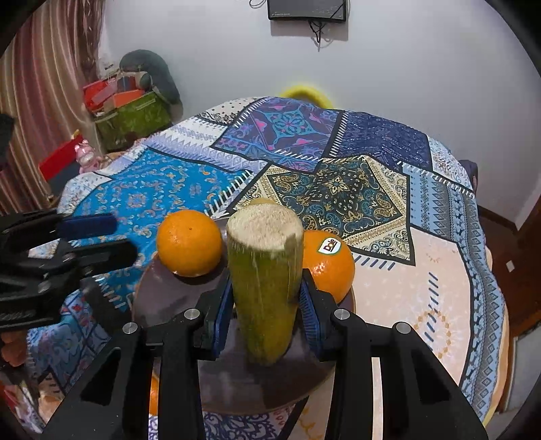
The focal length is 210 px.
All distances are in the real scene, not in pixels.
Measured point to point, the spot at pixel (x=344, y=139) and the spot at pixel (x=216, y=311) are forty centimetres apart.
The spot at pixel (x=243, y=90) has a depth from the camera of one hundred eleven centimetres.
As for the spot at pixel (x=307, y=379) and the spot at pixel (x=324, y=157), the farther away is the spot at pixel (x=324, y=157).
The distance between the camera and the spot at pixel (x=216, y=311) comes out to eight centimetres.
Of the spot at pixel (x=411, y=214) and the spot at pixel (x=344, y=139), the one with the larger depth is the spot at pixel (x=344, y=139).
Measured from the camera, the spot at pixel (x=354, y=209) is twenty-six centimetres away.
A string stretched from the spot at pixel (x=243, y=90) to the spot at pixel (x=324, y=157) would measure one hundred seven centimetres.
